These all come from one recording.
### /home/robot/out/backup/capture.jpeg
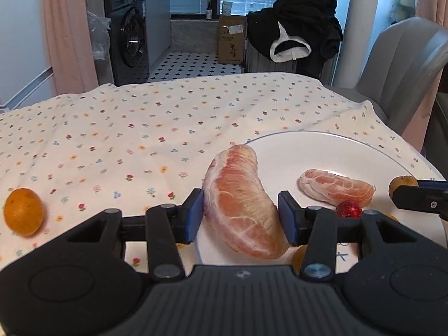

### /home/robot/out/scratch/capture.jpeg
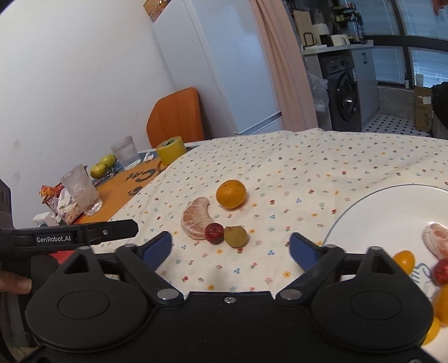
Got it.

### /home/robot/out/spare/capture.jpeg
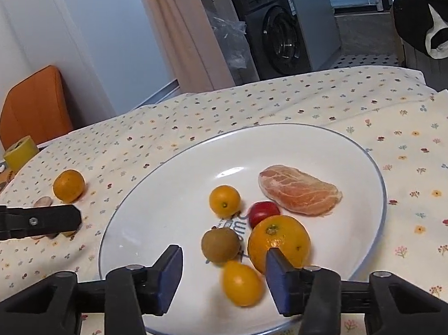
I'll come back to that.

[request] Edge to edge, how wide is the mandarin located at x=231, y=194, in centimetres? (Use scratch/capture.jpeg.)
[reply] Probably around 4.5 cm.
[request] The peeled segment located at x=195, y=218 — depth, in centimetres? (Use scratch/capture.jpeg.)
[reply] Roughly 28.9 cm.
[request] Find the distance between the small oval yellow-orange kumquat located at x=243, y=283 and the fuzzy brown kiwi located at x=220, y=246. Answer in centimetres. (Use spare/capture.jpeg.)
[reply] Somewhere around 3.9 cm.
